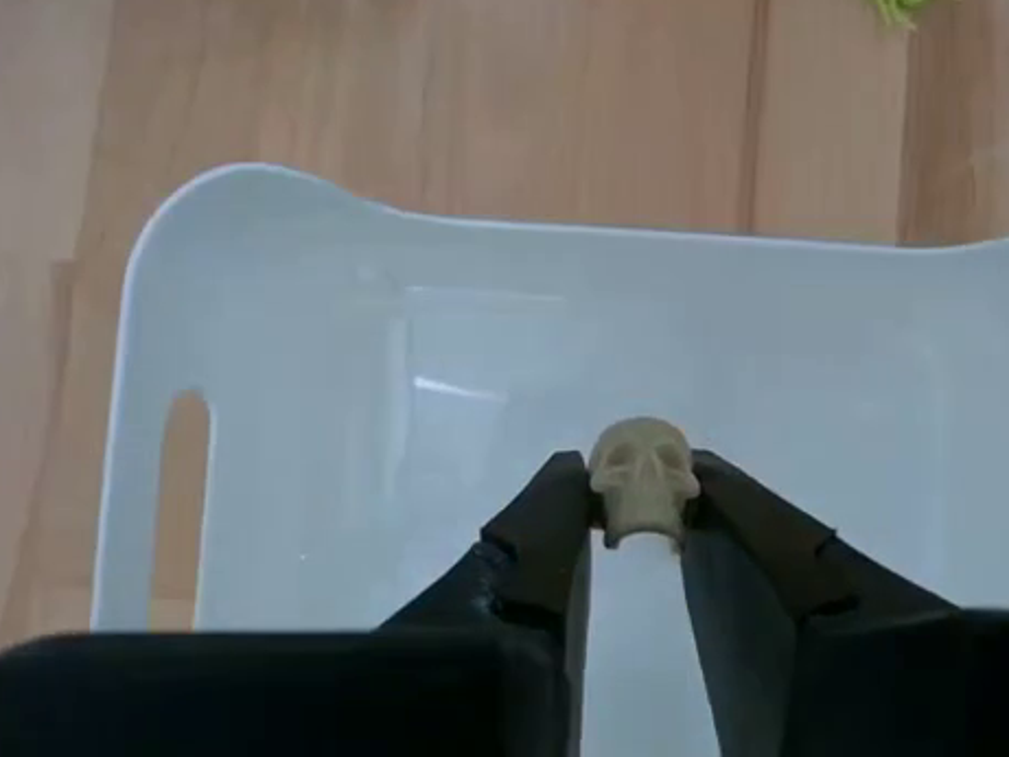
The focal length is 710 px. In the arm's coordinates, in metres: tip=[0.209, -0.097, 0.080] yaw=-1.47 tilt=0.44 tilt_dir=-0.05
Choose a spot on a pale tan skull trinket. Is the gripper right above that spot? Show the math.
Pale tan skull trinket: pixel (638, 473)
Going straight down, the gripper lands at: (616, 494)
Offset right in the picture ≈ 0.000 m
Offset up in the picture ≈ 0.004 m
Picture right, in the arm's axes = (cos(yaw), sin(yaw)) = (cos(-1.47), sin(-1.47)) = (0.101, -0.995)
Picture up, in the arm's axes = (-sin(yaw), cos(yaw)) = (0.995, 0.101)
Move = offset right × picture right + offset up × picture up = 0.000 × (0.101, -0.995) + 0.004 × (0.995, 0.101) = (0.004, 0.000) m
New position = tip + move = (0.209, -0.097) + (0.004, 0.000) = (0.213, -0.097) m
Length of the move = √(0.004² + 0.000²) = 0.004 m
Lined up (within 0.02 m)? 0.004 < 0.02, so yes
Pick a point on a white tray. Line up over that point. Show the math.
White tray: pixel (318, 408)
Going straight down, the gripper lands at: (616, 494)
Offset right in the picture ≈ -0.070 m
Offset up in the picture ≈ 0.017 m
Picture right, in the arm's axes = (cos(yaw), sin(yaw)) = (cos(-1.47), sin(-1.47)) = (0.101, -0.995)
Picture up, in the arm's axes = (-sin(yaw), cos(yaw)) = (0.995, 0.101)
Move = offset right × picture right + offset up × picture up = -0.070 × (0.101, -0.995) + 0.017 × (0.995, 0.101) = (0.010, 0.071) m
New position = tip + move = (0.209, -0.097) + (0.010, 0.071) = (0.219, -0.026) m
Length of the move = √(0.010² + 0.071²) = 0.072 m
Lined up already (within 0.02 m)? 0.072 ≥ 0.02, so no
